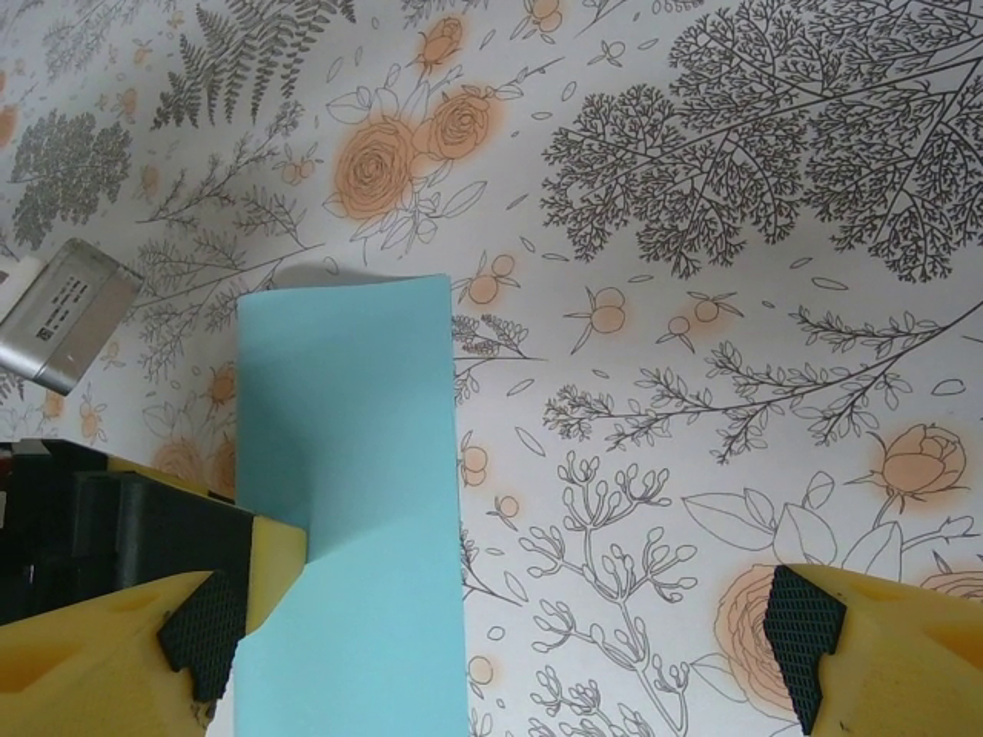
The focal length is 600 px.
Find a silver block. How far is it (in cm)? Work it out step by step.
Pixel: (69, 317)
Endpoints: (22, 377), (105, 255)
Size in the image = sqrt((105 - 22)^2 + (377 - 255)^2) = 148 px
Physical size: about 4.1 cm
Distance = focal length * physical size / size in the image = 600 * 4.1 / 148 = 16.6 cm
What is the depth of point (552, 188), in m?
0.209
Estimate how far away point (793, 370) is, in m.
0.167
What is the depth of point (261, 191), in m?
0.277
